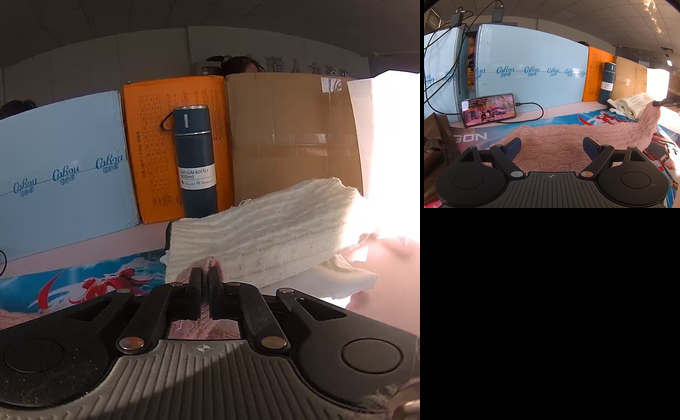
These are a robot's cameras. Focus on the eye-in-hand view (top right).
(1) The surface at (554, 47) or the surface at (525, 47): which one is farther away from the camera? Answer in a sentence.
Solution: Of the surface at (554, 47) and the surface at (525, 47), the one farther from the camera is the surface at (554, 47).
(2) Report the depth difference of the surface at (609, 36) with respect to the surface at (526, 90). Round it. Answer in a sentence.
Solution: Relative to the camera, the surface at (609, 36) is deeper than the surface at (526, 90) by 347 cm.
(3) Is the distance from the camera to the surface at (462, 60) greater than the distance to the surface at (579, 10)?
Solution: no
(4) What depth would a depth sensor at the camera report for the surface at (622, 30)? Round it. Answer in a sentence.
Solution: Along the camera's viewing axis, the surface at (622, 30) is 285 cm out.
(5) How long would a straight line from the surface at (462, 60) to the surface at (554, 47) be? Round it. Answer in a sentence.
Solution: Between the surface at (462, 60) and the surface at (554, 47), the distance is 32 cm.
(6) If you measured straight from the surface at (525, 47) to the surface at (622, 30) with a ruler, what would you get? Round it. Answer in a sentence.
Solution: Taking depth into account, the surface at (525, 47) and the surface at (622, 30) are 436 cm apart.
